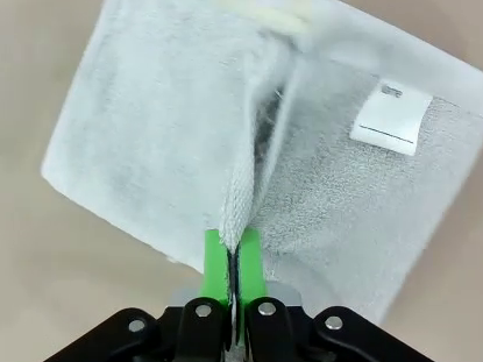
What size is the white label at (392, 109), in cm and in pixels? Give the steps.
Actual size: about 3.5 cm
Opposite edges: (381, 147), (400, 84)
Size in pixels = sqrt((400 - 381)^2 + (147 - 84)^2) = 66 px
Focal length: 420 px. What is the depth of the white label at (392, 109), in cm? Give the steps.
Distance from the camera = focal length * actual size / size in pixels = 420 * 3.5 / 66 = 22.3 cm
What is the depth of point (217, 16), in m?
0.223
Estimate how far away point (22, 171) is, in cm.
27.7
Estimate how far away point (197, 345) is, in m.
0.091
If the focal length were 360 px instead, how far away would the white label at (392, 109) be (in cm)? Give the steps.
Distance from the camera = focal length * actual size / size in pixels = 360 * 3.5 / 66 = 19.1 cm
